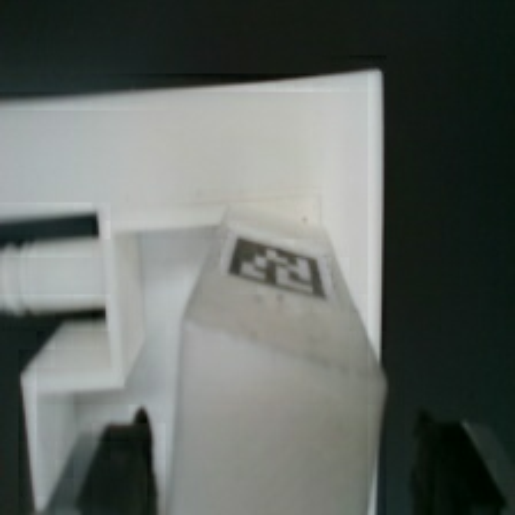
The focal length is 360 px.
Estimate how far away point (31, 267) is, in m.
0.129
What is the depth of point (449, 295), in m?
0.151
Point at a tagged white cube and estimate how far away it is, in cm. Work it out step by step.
Position in the image: (281, 382)
Opposite edges: (180, 362), (382, 375)
Span in the image = sqrt((382 - 180)^2 + (375 - 362)^2) = 202 px
True span ≈ 3.2 cm
Depth = focal length * true span / span in the image = 360 * 3.2 / 202 = 5.7 cm
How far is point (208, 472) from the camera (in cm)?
5.7
